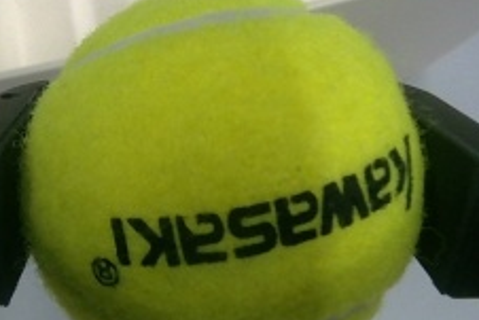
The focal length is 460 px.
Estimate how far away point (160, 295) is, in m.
0.067
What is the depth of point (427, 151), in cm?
8.6
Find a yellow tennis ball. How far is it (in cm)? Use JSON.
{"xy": [223, 157], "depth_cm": 6.4}
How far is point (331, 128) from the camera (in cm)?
6.7
